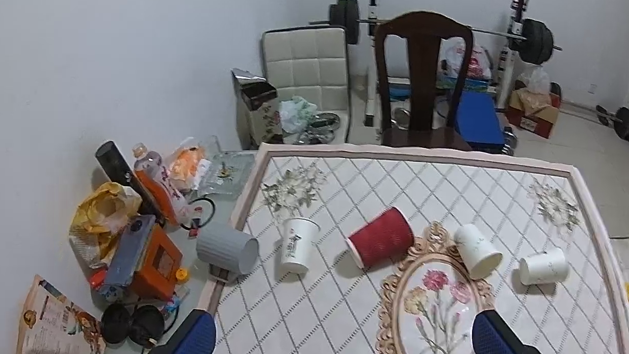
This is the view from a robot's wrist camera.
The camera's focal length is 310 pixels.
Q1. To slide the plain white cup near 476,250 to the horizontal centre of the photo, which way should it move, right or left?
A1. left

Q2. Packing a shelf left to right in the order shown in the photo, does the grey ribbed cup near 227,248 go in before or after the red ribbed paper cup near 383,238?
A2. before

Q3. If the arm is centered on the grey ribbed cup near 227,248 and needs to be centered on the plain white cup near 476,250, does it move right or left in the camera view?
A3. right

